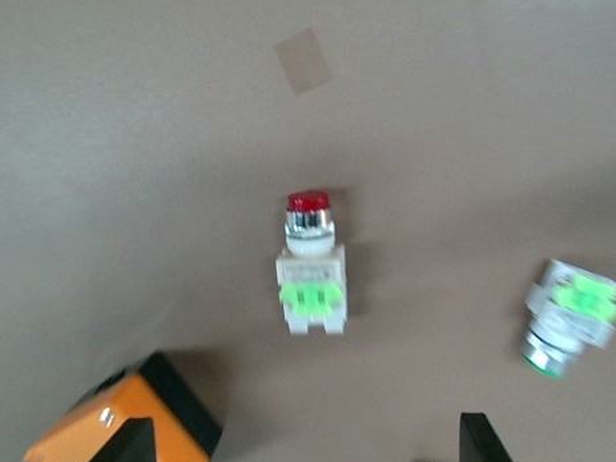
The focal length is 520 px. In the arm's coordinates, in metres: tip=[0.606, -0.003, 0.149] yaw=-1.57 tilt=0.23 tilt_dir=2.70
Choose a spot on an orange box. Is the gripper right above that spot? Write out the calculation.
Orange box: at (181, 456)
Going straight down, the gripper lands at: (350, 266)
Offset right in the image ≈ -0.100 m
Offset up in the image ≈ -0.109 m
Image right, in the arm's axes = (cos(yaw), sin(yaw)) = (cos(-1.57), sin(-1.57)) = (0.001, -1.000)
Image up, in the arm's axes = (-sin(yaw), cos(yaw)) = (1.000, 0.001)
Move = offset right × image right + offset up × image up = -0.100 × (0.001, -1.000) + (-0.109) × (1.000, 0.001) = (-0.109, 0.100) m
Goal = tip + move = (0.606, -0.003) + (-0.109, 0.100) = (0.497, 0.097) m
Length of the move = √((-0.109)² + 0.100²) = 0.148 m
Lined up (within 0.02 m)? 0.148 ≥ 0.02, so no
